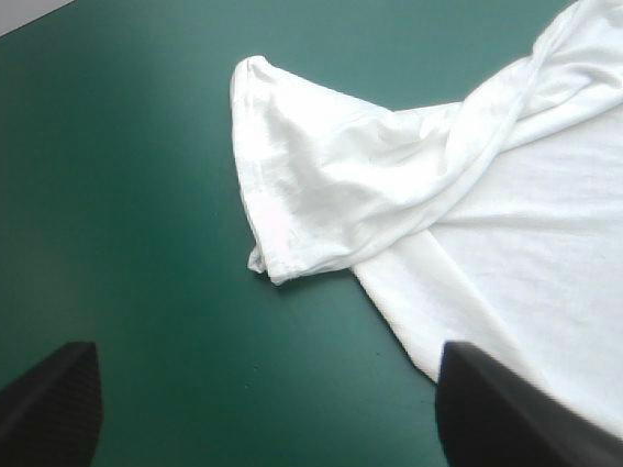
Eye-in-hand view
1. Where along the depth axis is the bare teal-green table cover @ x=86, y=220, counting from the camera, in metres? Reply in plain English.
That's 0.470 meters.
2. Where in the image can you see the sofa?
This image doesn't seem to have a sofa in it.
